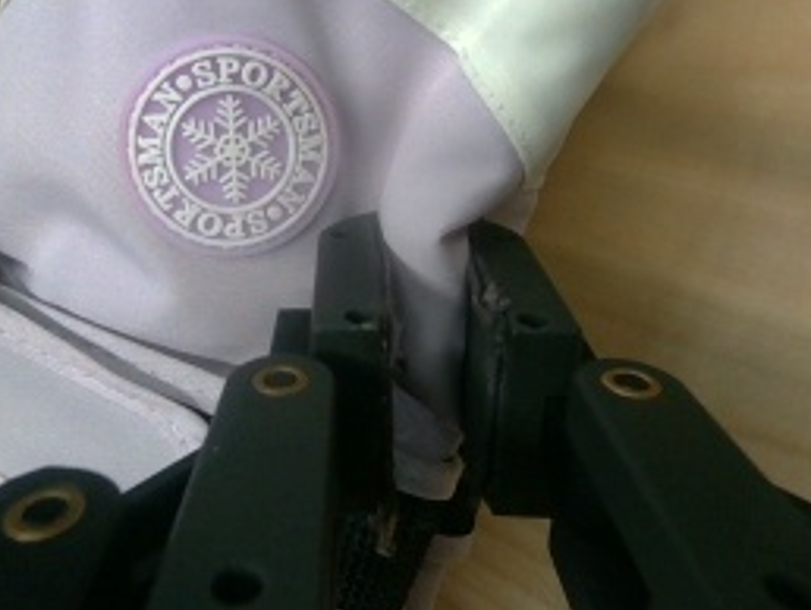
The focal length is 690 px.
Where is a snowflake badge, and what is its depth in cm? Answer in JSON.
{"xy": [231, 139], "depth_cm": 9.1}
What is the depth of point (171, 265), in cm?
9.7
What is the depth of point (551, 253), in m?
0.176
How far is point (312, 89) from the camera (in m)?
0.089
